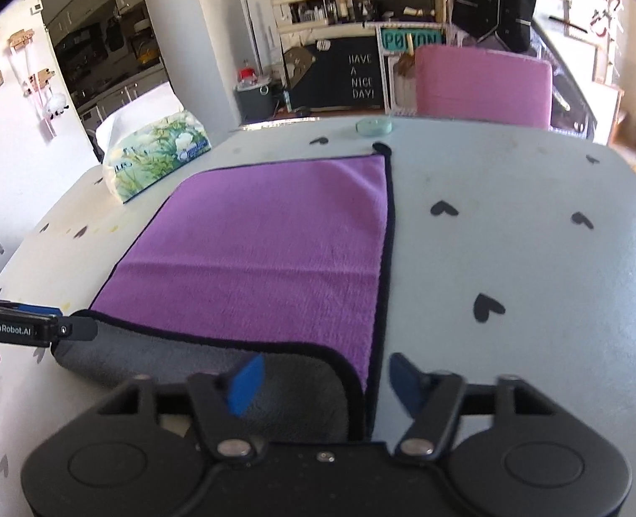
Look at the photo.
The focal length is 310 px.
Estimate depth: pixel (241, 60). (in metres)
1.939
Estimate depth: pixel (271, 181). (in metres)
0.361
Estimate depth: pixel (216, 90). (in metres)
1.854
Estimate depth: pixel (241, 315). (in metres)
0.227
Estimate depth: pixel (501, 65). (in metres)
1.148
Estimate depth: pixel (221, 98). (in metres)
1.895
